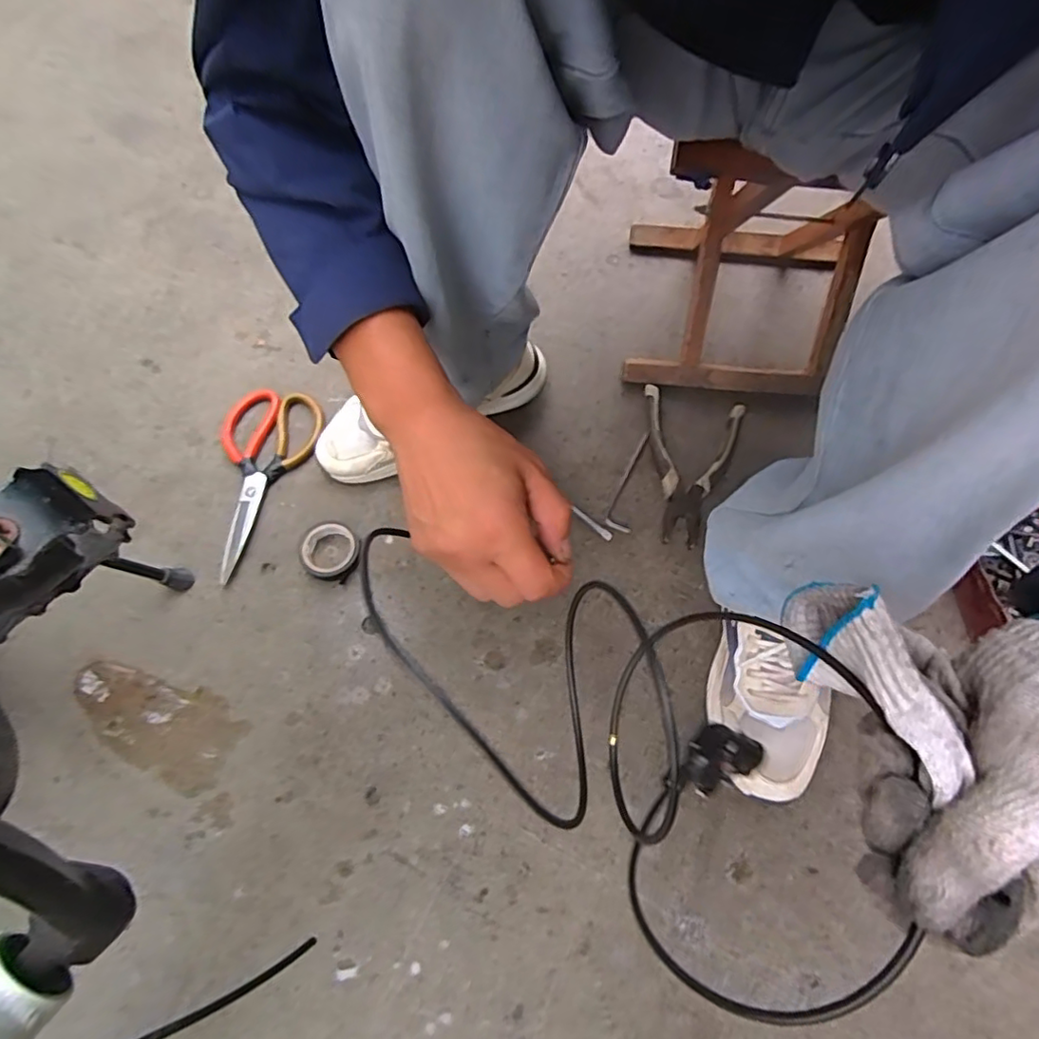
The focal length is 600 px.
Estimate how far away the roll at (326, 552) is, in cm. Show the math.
Edge pixels: (298, 552), (360, 552)
Real size parallel to the image plane ≈ 6.6 cm
Size in the image = 360 - 298 = 62 px
Depth = focal length · real size / size in the image = 600 · 6.6 / 62 = 63.9 cm
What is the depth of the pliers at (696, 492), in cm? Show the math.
Edge pixels: (661, 395), (661, 539)
Real size parallel to the image plane ≈ 16.2 cm
Size in the image = 539 - 395 = 144 px
Depth = focal length · real size / size in the image = 600 · 16.2 / 144 = 67.5 cm
